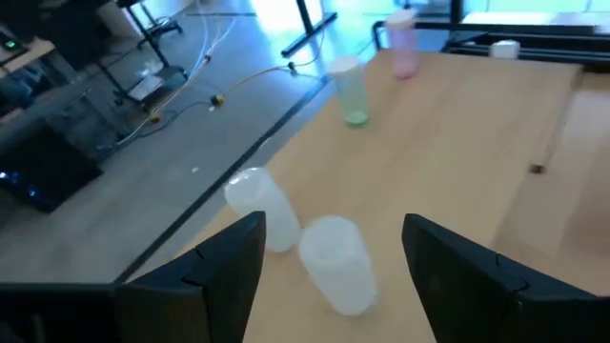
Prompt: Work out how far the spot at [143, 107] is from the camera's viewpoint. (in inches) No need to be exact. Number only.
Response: 114

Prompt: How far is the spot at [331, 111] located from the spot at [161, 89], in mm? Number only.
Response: 3073

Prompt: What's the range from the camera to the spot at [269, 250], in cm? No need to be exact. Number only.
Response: 23

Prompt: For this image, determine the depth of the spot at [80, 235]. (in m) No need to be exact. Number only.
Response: 1.93

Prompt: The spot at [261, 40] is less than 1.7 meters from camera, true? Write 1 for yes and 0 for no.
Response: 0

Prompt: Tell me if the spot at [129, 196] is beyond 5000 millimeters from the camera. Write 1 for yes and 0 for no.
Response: 0

